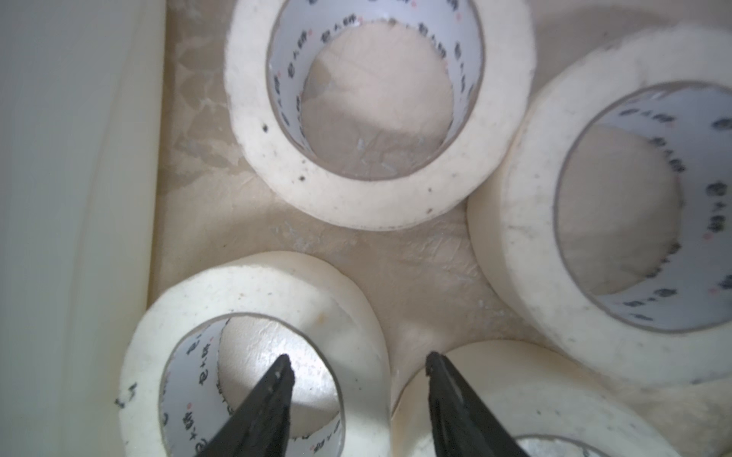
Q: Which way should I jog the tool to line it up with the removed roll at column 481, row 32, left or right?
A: That's right.
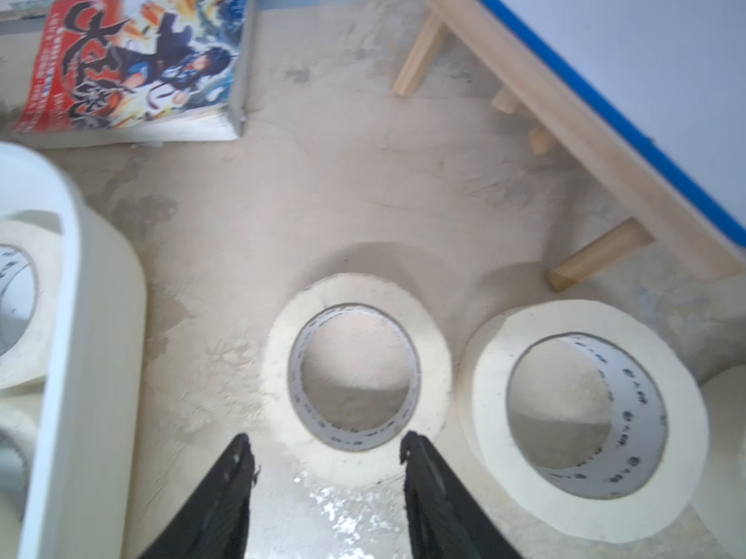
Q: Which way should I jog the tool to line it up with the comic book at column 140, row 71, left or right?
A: That's left.
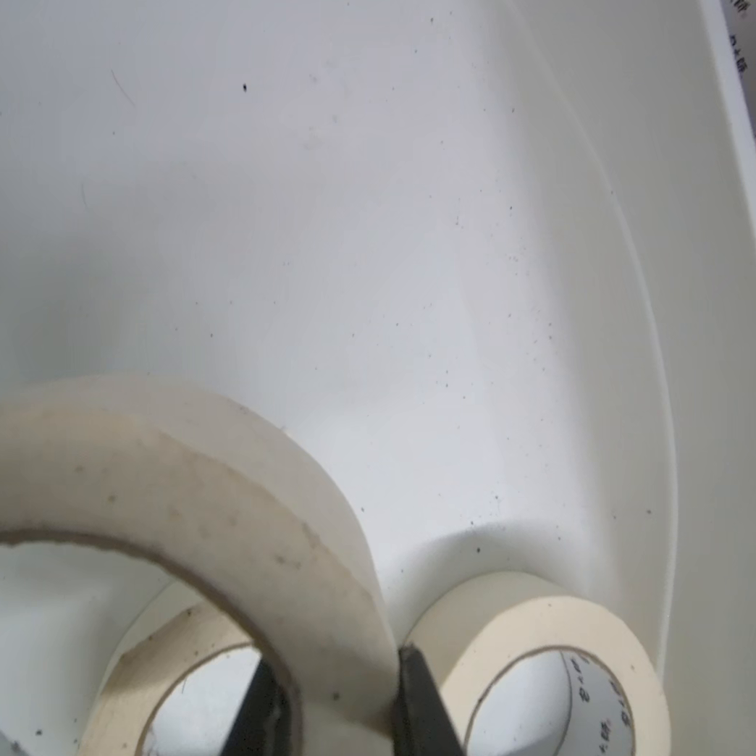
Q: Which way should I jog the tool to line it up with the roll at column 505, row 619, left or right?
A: That's right.
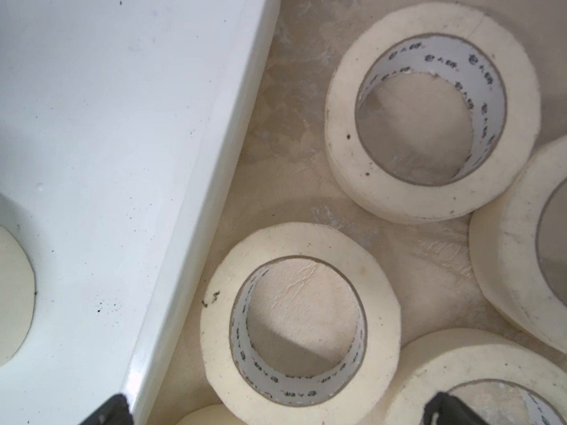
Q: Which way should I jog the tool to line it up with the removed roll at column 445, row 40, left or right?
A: That's right.
